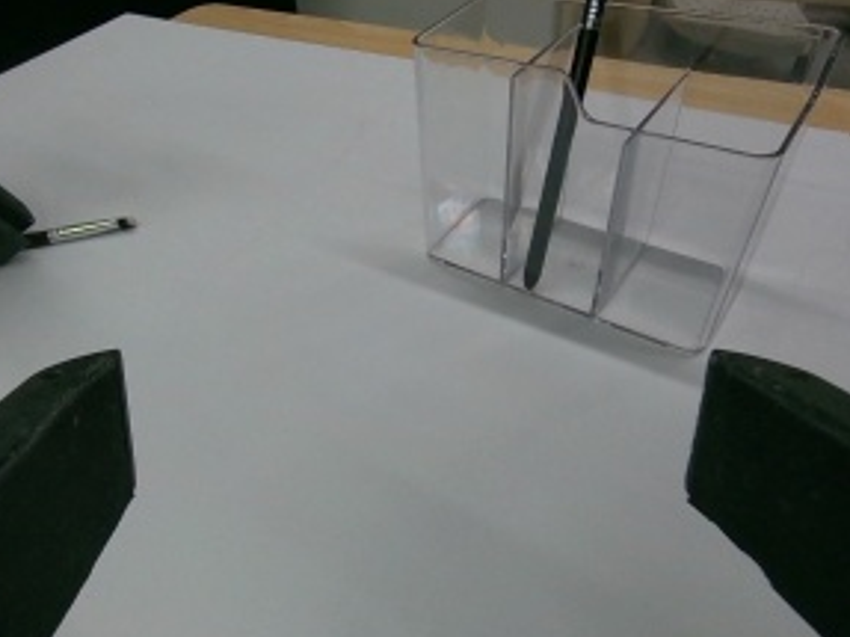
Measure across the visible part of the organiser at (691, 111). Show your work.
Actual size ≈ 12.7 cm
Edge pixels: (415, 66), (775, 196)
Apparent size = √((775 - 415)² + (196 - 66)²) = 383 px
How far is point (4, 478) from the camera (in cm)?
6.5
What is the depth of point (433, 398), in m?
0.25
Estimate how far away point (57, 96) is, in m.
0.51
